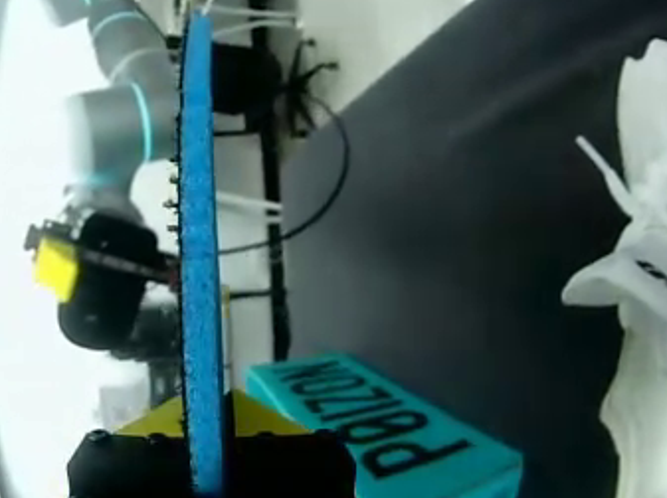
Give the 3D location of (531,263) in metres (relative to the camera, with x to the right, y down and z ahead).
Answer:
(0.169, 0.013, 0.326)

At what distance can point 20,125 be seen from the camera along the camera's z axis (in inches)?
95.95

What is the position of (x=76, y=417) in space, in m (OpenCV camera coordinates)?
(-1.863, 1.339, 2.548)

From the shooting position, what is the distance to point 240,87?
82.90 inches

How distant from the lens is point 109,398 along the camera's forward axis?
2373 millimetres

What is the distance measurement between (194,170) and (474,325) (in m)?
0.364

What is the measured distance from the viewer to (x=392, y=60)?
1.727 metres

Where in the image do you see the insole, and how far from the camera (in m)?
(196, 246), 0.082 m

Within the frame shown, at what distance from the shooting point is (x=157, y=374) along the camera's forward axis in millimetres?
2463

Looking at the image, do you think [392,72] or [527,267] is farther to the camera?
[392,72]

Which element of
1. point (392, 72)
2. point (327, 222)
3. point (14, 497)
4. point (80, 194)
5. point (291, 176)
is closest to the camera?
point (80, 194)

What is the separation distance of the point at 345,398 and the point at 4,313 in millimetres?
3084

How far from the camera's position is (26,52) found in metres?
2.430

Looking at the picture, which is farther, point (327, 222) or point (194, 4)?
point (194, 4)

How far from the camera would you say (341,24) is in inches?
82.36

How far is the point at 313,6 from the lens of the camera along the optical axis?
235.6cm

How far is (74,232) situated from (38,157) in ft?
10.032

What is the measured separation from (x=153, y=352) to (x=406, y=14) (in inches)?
94.29
